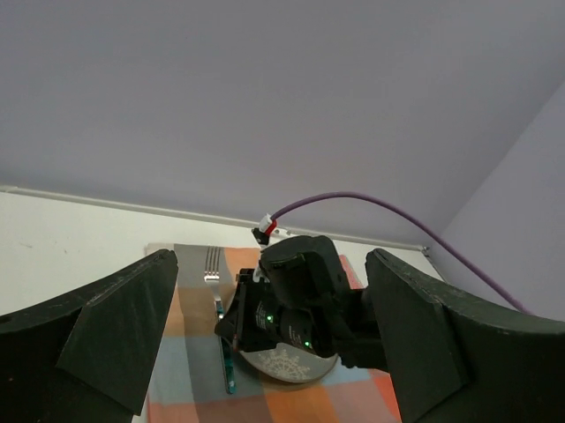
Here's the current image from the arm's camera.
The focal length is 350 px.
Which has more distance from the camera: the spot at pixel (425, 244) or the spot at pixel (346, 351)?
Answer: the spot at pixel (425, 244)
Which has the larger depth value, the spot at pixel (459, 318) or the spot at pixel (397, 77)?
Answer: the spot at pixel (397, 77)
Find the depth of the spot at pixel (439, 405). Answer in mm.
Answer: 83 millimetres
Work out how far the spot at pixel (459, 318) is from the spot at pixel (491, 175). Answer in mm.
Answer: 1035 millimetres
